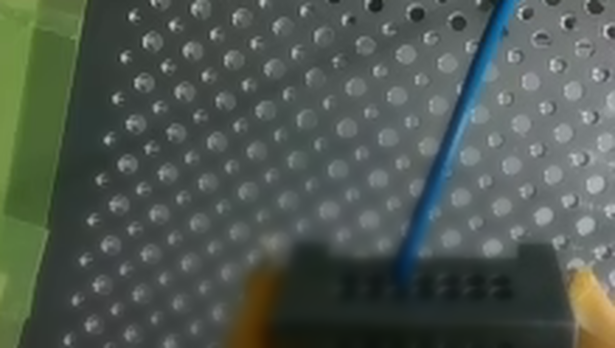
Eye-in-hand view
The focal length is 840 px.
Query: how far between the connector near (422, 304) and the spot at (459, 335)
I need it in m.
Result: 0.007
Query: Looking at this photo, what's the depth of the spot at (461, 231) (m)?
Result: 0.392
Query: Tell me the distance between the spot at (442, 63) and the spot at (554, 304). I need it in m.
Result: 0.287
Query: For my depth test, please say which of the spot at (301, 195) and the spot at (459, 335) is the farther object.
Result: spot at (301, 195)
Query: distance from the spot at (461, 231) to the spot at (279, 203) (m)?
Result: 0.088
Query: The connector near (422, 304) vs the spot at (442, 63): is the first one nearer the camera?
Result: yes
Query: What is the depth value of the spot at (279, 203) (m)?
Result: 0.408
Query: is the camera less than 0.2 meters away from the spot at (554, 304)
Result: yes
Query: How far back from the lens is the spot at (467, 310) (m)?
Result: 0.114
